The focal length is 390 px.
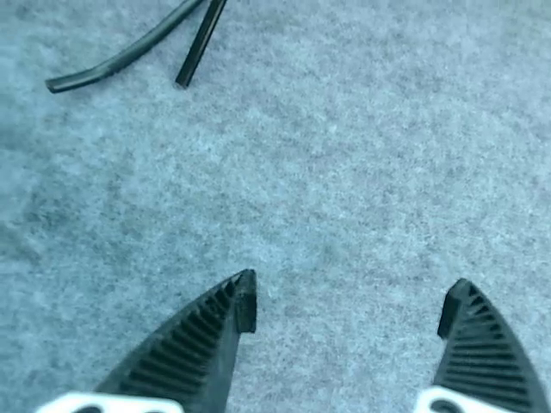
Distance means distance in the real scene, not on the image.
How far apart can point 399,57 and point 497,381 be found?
0.158 metres

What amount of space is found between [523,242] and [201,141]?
15.2cm

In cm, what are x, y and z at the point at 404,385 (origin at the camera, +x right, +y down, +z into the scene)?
(4.6, 6.9, 15.2)

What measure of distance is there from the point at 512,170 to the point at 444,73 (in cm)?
5.8

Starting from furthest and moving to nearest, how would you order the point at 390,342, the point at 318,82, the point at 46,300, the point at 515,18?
the point at 515,18 → the point at 318,82 → the point at 390,342 → the point at 46,300

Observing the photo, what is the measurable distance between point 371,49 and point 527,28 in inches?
4.05

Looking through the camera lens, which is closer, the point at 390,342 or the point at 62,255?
the point at 62,255

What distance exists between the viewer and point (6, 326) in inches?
4.89

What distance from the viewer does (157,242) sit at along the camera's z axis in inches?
5.56

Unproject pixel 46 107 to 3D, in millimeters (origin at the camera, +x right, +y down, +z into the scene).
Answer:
(-88, -37, 144)

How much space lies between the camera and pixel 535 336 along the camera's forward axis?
0.172 m

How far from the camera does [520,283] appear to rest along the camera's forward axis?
17.6cm

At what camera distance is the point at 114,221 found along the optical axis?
0.140m

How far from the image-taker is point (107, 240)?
137mm

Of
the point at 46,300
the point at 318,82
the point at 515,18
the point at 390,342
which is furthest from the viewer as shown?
the point at 515,18

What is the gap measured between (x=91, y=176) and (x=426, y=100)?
151 millimetres

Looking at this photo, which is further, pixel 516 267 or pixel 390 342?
pixel 516 267

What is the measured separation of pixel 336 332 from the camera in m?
0.150

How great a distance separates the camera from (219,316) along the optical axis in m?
0.101

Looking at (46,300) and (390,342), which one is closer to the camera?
(46,300)

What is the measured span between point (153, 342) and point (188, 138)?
8.7 centimetres

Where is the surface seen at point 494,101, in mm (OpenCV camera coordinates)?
(106, -54, 198)

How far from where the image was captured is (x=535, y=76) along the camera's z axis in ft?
0.690
